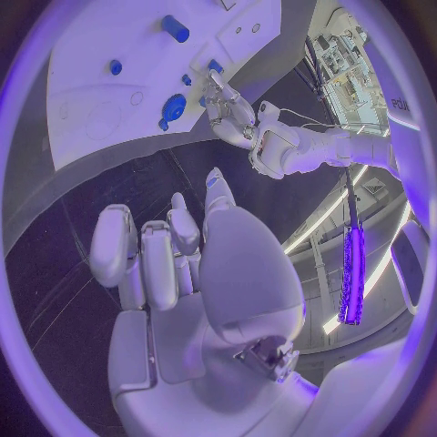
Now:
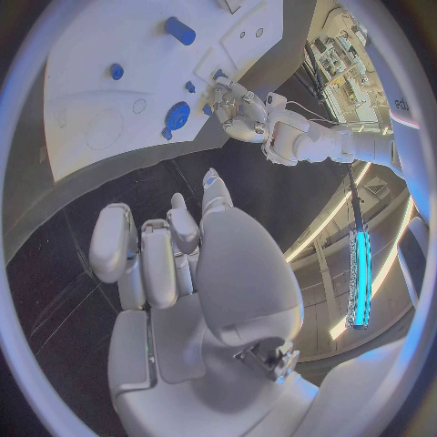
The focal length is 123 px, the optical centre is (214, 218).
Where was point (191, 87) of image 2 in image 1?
[187, 80]
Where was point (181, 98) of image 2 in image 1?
[177, 91]
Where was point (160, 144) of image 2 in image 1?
[157, 134]
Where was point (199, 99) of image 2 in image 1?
[195, 92]
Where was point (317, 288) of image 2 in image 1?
[311, 283]
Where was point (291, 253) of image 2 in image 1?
[287, 247]
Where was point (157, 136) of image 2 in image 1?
[154, 126]
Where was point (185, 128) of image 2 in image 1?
[181, 120]
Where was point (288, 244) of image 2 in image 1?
[284, 237]
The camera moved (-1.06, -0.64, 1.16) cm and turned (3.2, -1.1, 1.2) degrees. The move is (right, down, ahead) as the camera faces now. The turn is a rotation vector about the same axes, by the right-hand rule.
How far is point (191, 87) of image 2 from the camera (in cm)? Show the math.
Same point in image 1: (187, 80)
Lens distortion: too large to triangulate
Depth by eye ≈ 17.7 cm
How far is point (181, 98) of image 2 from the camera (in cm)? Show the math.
Same point in image 1: (177, 91)
Lens distortion: too large to triangulate
Depth by eye ≈ 19.9 cm
